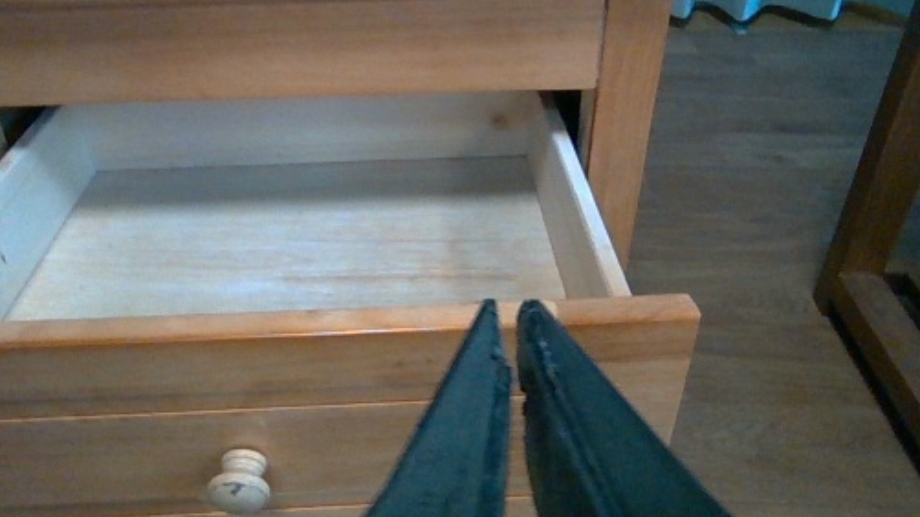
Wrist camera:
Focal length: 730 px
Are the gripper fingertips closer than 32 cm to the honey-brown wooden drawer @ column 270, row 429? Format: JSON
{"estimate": true}
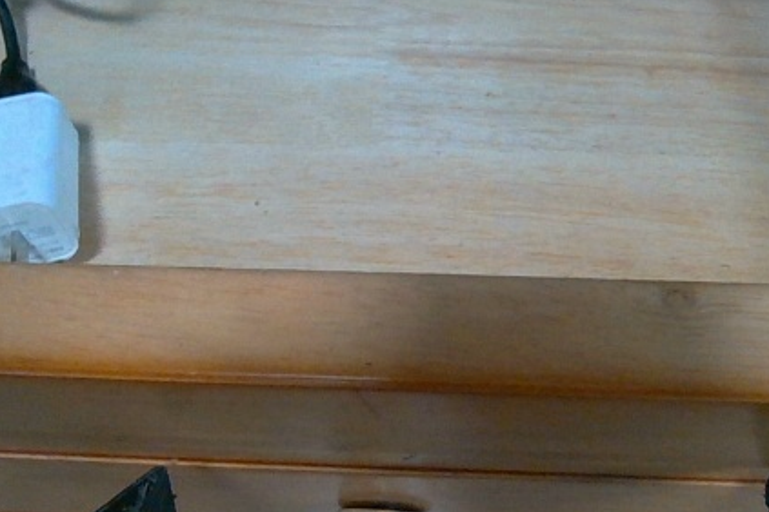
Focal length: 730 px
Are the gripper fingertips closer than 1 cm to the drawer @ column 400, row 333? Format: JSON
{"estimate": false}
